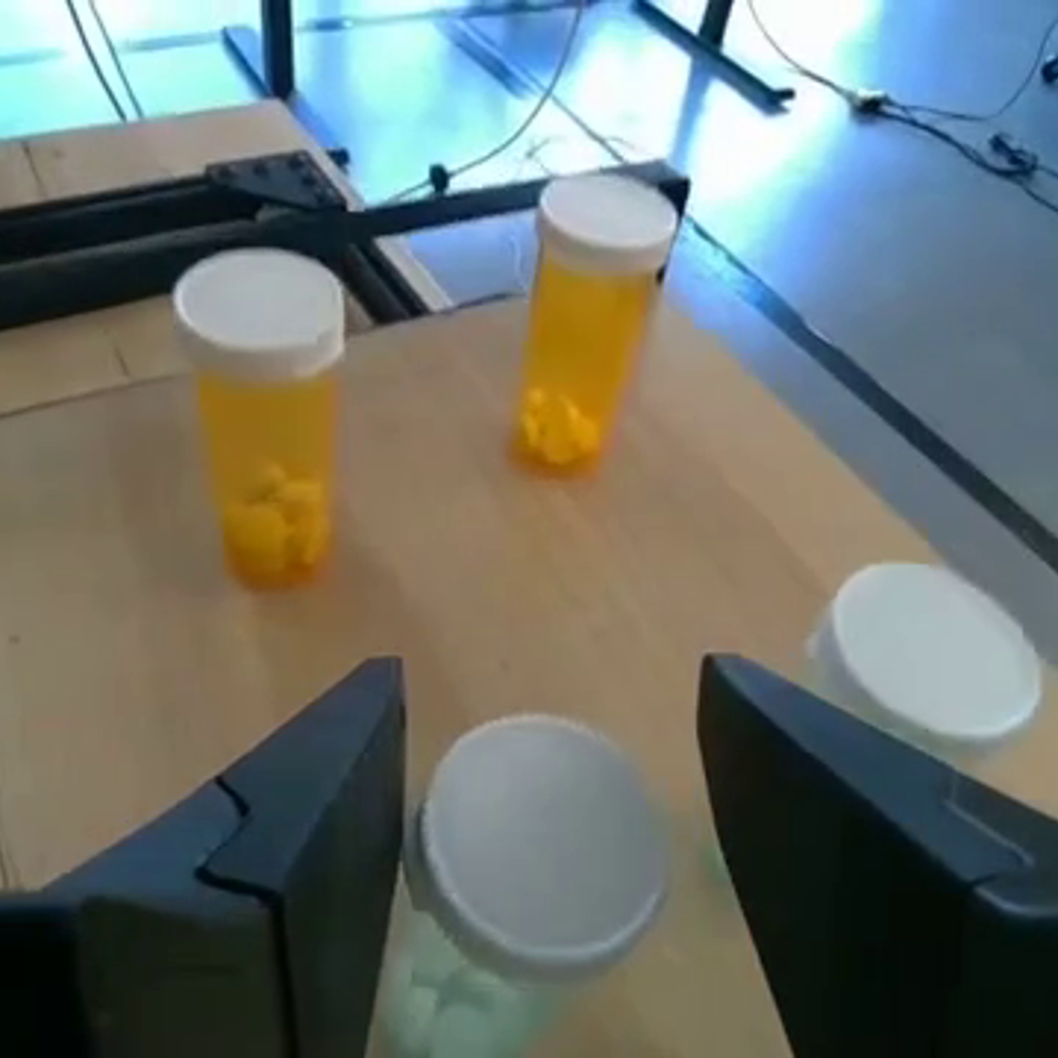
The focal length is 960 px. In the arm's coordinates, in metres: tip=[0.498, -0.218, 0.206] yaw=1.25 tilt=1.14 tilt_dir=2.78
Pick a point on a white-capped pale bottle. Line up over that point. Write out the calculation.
White-capped pale bottle: at (530, 847)
Going straight down, the gripper lands at: (507, 909)
Error right in the picture ≈ -0.006 m (measured in the arm's xy plane; from this camera angle, the point appears right of the landing spot)
Error up in the picture ≈ -0.022 m (measured in the arm's xy plane; from this camera angle, the point appears above the landing spot)
Picture right, in the arm's axes = (cos(yaw), sin(yaw)) = (cos(1.25), sin(1.25)) = (0.315, 0.949)
Picture up, in the arm's axes = (-sin(yaw), cos(yaw)) = (-0.949, 0.315)
Move = error right × picture right + error up × picture up = -0.006 × (0.315, 0.949) + (-0.022) × (-0.949, 0.315) = (0.019, -0.013) m
Goal = tip + move = (0.498, -0.218) + (0.019, -0.013) = (0.517, -0.231) m
Distance to move = √(0.019² + (-0.013)²) = 0.023 m
Lined up to begin with (within 0.02 m)? 0.023 ≥ 0.02, so no
